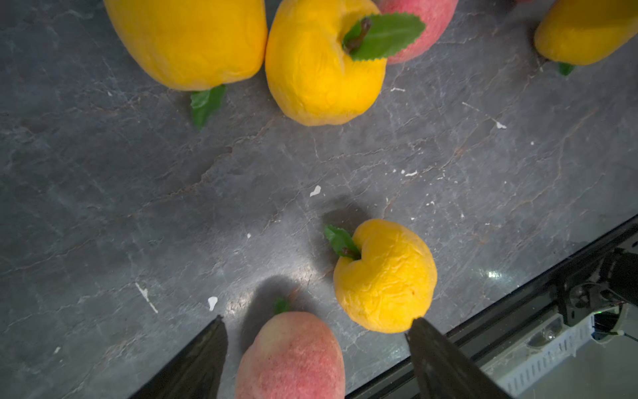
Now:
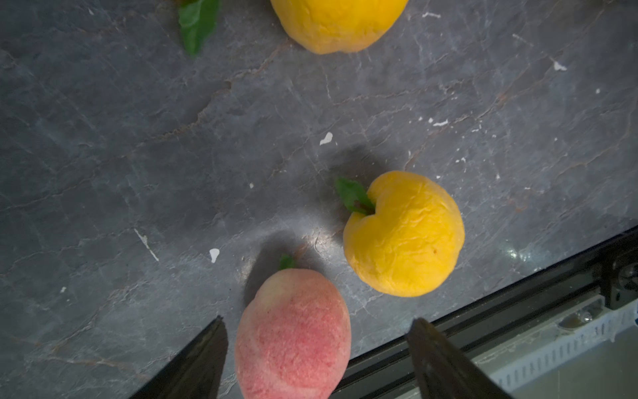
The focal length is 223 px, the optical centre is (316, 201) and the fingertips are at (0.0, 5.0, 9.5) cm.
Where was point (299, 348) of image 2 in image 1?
[300, 392]
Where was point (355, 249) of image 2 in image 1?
[345, 293]
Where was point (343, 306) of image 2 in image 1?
[336, 345]
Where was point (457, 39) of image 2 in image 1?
[419, 107]
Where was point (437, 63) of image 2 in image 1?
[405, 126]
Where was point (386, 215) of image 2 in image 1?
[371, 262]
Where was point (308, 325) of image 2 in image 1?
[306, 369]
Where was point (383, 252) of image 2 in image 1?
[370, 296]
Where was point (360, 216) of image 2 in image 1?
[347, 261]
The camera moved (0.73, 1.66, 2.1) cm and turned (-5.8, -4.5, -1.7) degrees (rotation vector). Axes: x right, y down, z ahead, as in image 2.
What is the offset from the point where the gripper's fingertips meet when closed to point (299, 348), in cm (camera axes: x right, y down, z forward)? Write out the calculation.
Same point in image 1: (300, 392)
Lens distortion: small, but non-square pixels can throw off triangulation
Depth ≈ 12.0 cm
Right of the camera ≈ -0.9 cm
Down from the camera ≈ 7.4 cm
From the fingertips = (right, down, depth) - fingertips = (-0.9, 7.4, 12.0) - (0.0, 5.0, 9.5) = (-0.9, 2.4, 2.5) cm
Between the fingers? no
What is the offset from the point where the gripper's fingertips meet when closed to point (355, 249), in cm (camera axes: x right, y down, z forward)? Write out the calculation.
Same point in image 1: (345, 293)
Lens distortion: small, but non-square pixels can throw off triangulation
Depth ≈ 13.7 cm
Right of the camera ≈ 2.4 cm
Down from the camera ≈ 2.7 cm
From the fingertips = (right, down, depth) - fingertips = (2.4, 2.7, 13.7) - (0.0, 5.0, 9.5) = (2.4, -2.3, 4.2) cm
Between the fingers? no
